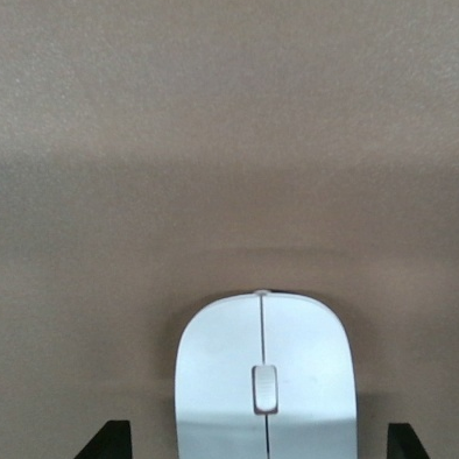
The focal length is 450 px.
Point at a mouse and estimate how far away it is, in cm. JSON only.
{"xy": [267, 392], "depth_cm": 13.7}
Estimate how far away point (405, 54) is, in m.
0.128
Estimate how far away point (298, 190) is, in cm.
13.8
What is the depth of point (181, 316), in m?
0.148
